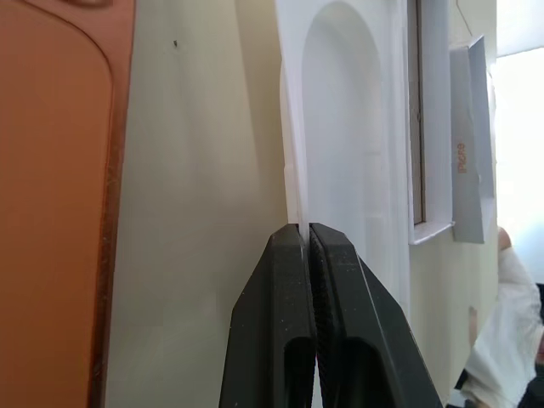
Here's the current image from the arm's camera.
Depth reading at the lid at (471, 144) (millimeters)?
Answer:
289mm.
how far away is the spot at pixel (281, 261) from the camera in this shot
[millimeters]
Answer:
75mm.
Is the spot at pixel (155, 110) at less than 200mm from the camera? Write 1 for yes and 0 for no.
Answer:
1
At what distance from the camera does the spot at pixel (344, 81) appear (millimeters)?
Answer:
136mm.
